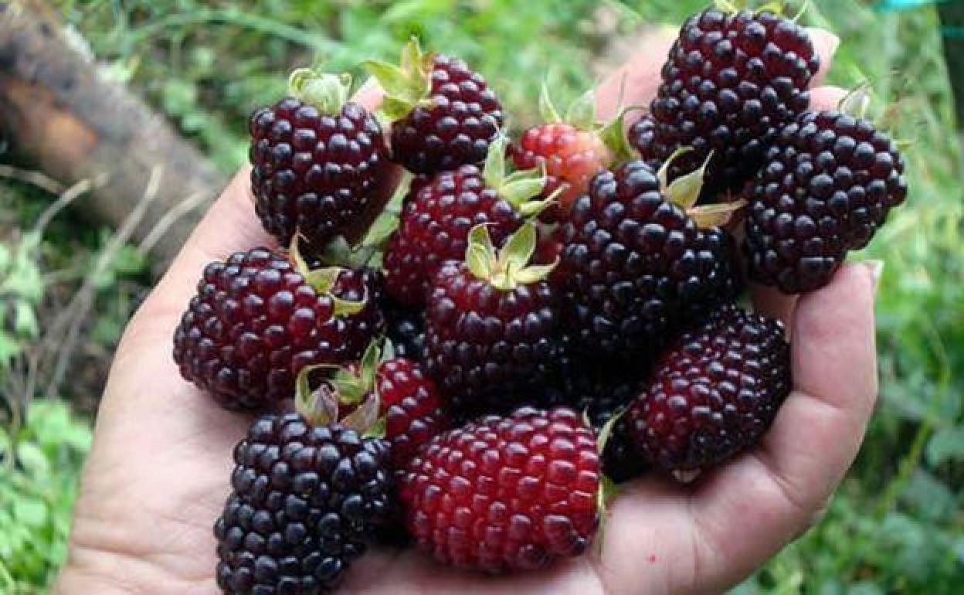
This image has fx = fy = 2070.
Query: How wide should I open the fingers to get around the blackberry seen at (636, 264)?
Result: 2.3 cm.
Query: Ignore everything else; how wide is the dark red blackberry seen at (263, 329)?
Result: 2.0 cm.
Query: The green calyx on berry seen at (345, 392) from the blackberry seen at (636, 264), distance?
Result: 4.1 cm.
